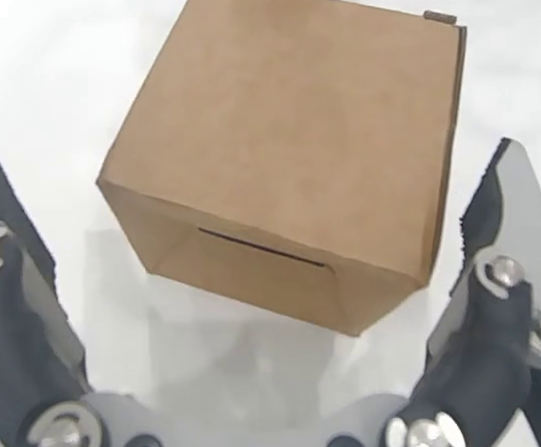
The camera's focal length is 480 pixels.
Give an estimate of the distance between the spot at pixel (146, 419) and the carton at (290, 126).
[A] 28 cm
[B] 8 cm
[C] 4 cm
[D] 14 cm
B
Depth to the spot at pixel (445, 380), please.
[A] 13 cm
[B] 8 cm
B
Tell me the distance from the viewpoint to the carton at (290, 126).
[A] 8 cm
[B] 30 cm
[C] 12 cm
[D] 19 cm
C
What distance is the spot at pixel (396, 172) from the camera at?
[A] 23 cm
[B] 12 cm
B
